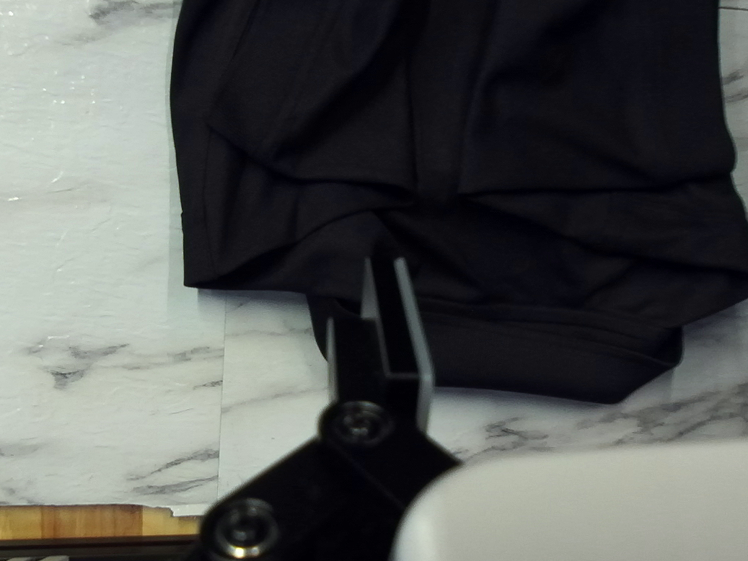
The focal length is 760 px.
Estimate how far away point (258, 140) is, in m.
0.355
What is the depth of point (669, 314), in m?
0.383
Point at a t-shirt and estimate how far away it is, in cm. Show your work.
Position in the image: (475, 141)
Opposite edges: (174, 140), (731, 140)
Span in the image = 731 − 174 = 557 px
Physical span ≈ 27.7 cm
Distance = focal length × physical span / span in the image = 760 × 27.7 / 557 = 37.8 cm
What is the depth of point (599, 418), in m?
0.421
